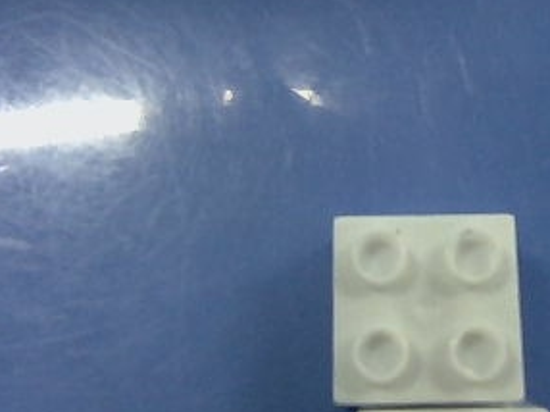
The gripper's maximum opening is 1 cm. Is the block at column 425, row 285 narrow enough to go between the fingers? no
To place the block at column 425, row 285 at the horizontal centre of the image, should we move it left or right? left
